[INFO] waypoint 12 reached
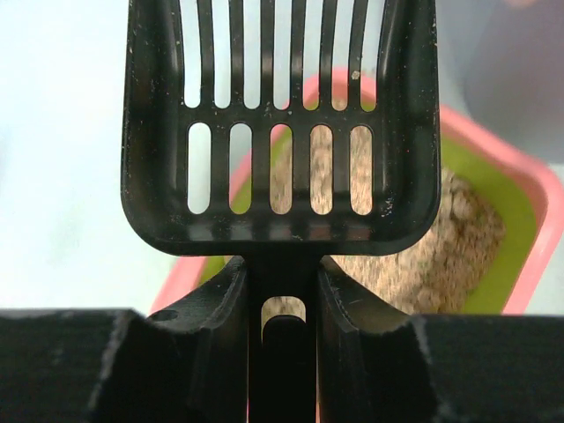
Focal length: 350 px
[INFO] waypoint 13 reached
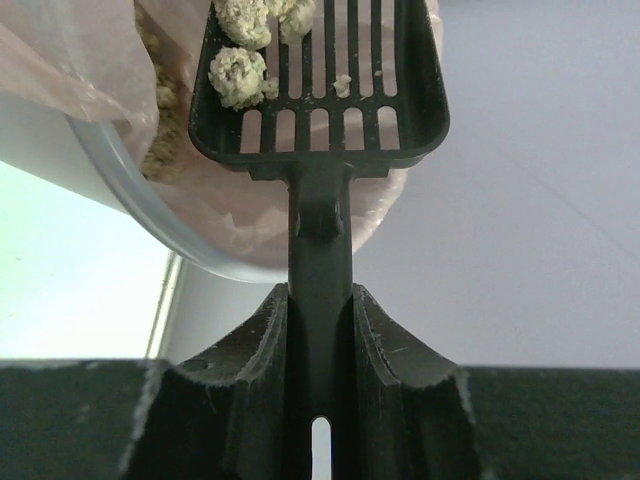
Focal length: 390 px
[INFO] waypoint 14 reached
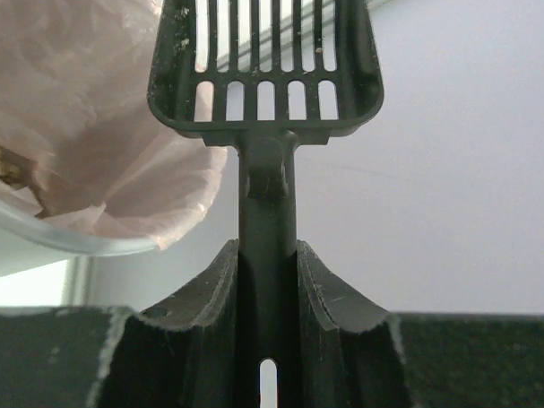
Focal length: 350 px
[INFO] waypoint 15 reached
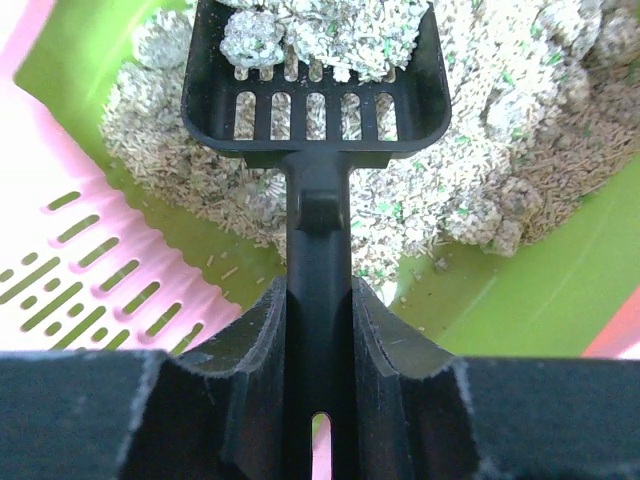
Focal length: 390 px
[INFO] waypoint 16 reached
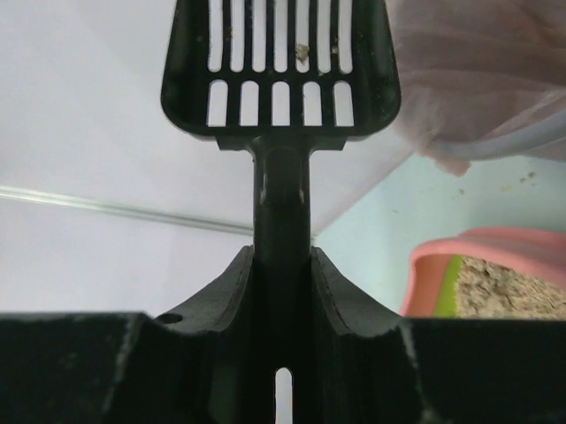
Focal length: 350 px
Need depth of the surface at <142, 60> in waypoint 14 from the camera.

Roughly 331 mm.

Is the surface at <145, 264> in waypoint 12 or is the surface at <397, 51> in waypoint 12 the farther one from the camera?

The surface at <145, 264> in waypoint 12.

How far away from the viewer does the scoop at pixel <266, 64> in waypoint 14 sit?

Roughly 174 mm.

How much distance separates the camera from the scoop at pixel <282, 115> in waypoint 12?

Roughly 134 mm.

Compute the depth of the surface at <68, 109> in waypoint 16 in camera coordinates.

Roughly 638 mm.

